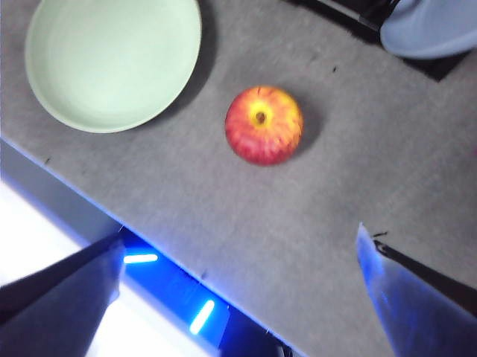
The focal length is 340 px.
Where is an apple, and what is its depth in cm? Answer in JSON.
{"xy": [264, 120], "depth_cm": 29.4}
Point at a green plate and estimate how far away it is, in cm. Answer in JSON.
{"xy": [109, 62], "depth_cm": 38.2}
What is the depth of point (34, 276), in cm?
9.1
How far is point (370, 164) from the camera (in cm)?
33.4
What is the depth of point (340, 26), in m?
0.352
